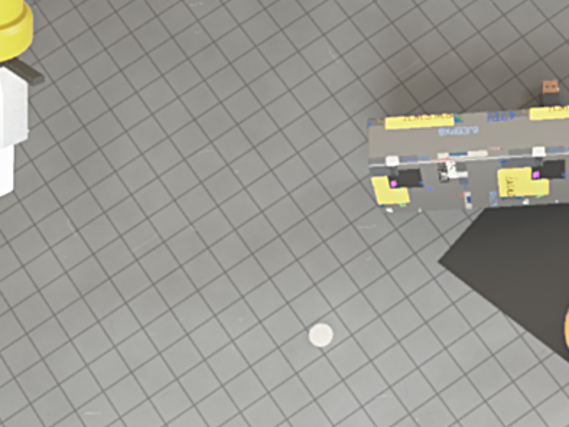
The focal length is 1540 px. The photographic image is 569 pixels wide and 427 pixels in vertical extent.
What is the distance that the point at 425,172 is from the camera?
113.3 centimetres

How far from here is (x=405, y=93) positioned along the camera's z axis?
124.6 centimetres

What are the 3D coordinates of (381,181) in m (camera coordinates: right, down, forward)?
(0.073, -0.024, 1.148)

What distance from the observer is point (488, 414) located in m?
1.131

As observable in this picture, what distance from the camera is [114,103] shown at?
1286mm

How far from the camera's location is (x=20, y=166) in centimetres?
127.7

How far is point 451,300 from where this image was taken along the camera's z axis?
1170mm

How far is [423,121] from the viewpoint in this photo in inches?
44.50

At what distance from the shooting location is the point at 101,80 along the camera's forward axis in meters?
1.297

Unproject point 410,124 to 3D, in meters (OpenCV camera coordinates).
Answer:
(0.093, -0.066, 1.131)

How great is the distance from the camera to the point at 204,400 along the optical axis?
117.3 centimetres
